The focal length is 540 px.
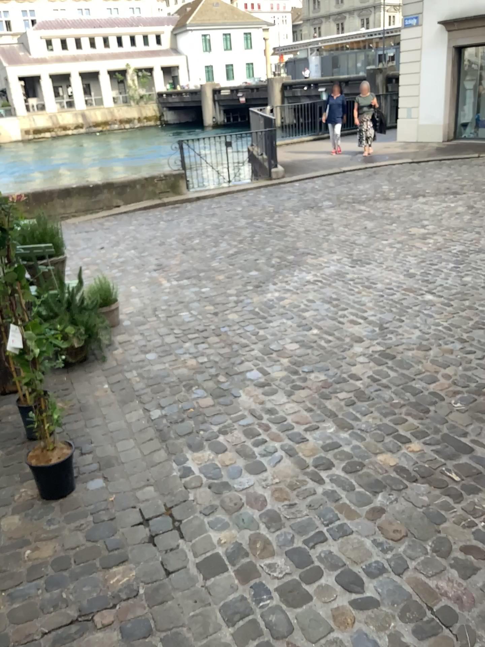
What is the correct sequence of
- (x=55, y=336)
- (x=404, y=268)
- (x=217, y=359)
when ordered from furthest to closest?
1. (x=404, y=268)
2. (x=217, y=359)
3. (x=55, y=336)

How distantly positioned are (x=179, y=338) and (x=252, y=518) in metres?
2.02

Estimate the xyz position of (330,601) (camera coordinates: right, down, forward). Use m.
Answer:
(0.29, 0.91, 1.73)

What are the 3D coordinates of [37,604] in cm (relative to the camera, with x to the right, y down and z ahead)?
(-68, 97, 182)

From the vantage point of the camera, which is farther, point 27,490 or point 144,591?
point 27,490

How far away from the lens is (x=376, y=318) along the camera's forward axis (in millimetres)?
3957

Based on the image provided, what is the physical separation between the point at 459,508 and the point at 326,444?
657 mm

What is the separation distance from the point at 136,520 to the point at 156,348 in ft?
5.82

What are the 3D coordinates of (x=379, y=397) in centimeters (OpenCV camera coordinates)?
(74, 43, 292)

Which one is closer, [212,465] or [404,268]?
[212,465]

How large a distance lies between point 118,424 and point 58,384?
70 centimetres

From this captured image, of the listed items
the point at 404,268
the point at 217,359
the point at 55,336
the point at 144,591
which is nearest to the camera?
the point at 144,591

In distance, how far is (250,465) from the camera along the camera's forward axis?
2455mm

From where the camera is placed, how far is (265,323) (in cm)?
410

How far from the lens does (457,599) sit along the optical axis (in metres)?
1.70

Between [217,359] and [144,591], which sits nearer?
[144,591]

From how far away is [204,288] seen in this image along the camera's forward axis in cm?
496

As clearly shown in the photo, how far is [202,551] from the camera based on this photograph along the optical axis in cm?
201

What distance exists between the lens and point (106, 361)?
3.81 meters

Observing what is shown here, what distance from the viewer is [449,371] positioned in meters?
3.10

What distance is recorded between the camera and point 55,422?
7.82 feet

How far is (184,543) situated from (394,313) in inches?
99.6

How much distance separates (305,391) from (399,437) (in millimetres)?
649
